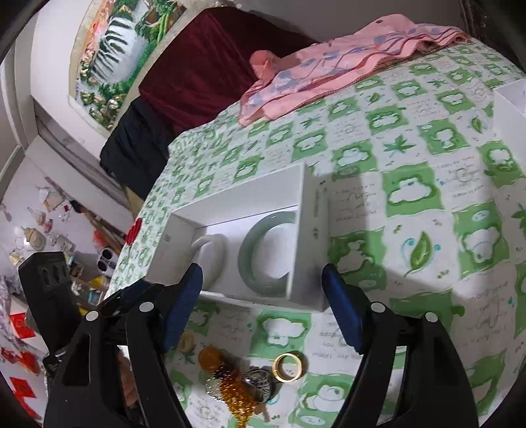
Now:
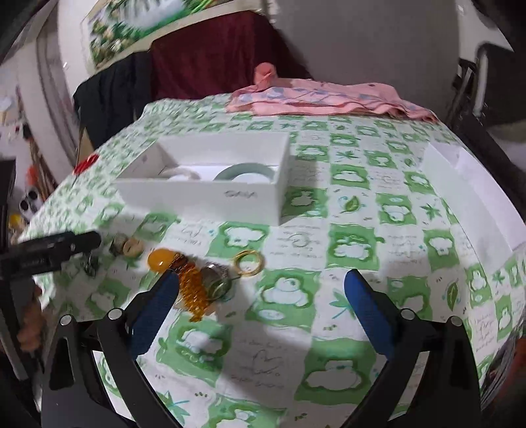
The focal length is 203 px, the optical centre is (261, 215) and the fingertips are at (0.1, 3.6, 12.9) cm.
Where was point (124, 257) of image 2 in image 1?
[181, 351]
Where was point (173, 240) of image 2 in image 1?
[216, 336]
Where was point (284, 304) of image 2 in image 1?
[326, 412]
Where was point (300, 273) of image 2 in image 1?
[346, 380]
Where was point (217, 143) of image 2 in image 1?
[235, 198]
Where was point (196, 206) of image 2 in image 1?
[229, 294]
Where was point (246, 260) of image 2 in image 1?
[287, 361]
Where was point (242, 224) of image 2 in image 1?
[280, 314]
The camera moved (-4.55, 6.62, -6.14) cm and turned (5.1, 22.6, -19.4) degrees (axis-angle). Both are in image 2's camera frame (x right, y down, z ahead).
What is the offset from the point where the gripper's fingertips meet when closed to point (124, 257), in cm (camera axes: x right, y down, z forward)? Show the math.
Same point in image 1: (181, 351)
Lens distortion: too large to triangulate
Depth by eye ~ 16.2 cm
Right of the camera ~ -13.4 cm
Down from the camera ~ 4.1 cm
Offset = (right, down, depth) - fingertips = (-13.4, 4.1, 16.2) - (0.1, 3.6, 12.9) = (-13.5, 0.5, 3.3) cm
Is that point where the fingertips would close? no
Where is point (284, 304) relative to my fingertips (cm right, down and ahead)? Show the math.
Same point in image 1: (326, 412)
Lens distortion: too large to triangulate
Depth by eye ~ 12.4 cm
Right of the camera ~ 1.5 cm
Down from the camera ~ 5.9 cm
Offset = (right, down, depth) - fingertips = (1.5, 5.9, 12.4) - (0.1, 3.6, 12.9) = (1.4, 2.3, -0.5) cm
Is that point where the fingertips would close? no
